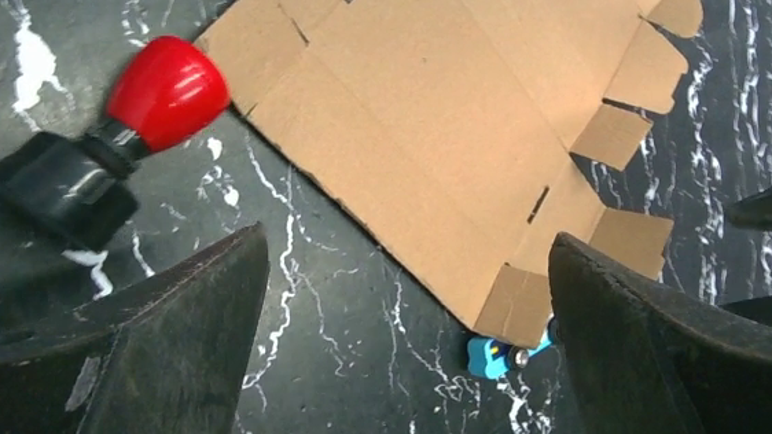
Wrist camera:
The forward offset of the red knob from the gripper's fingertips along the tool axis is 0.066 m.
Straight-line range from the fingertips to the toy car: 0.176 m.
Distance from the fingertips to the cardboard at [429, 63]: 0.165 m.
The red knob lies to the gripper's left.
